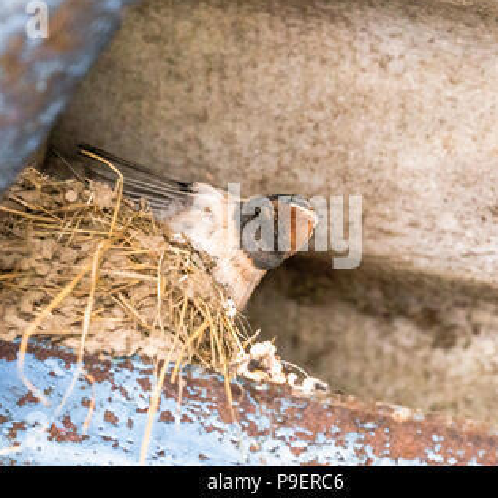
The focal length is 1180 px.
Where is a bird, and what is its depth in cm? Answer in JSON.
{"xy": [212, 217], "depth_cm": 59.9}
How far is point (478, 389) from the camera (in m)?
0.728
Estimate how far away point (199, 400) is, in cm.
51.3
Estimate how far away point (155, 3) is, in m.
0.662
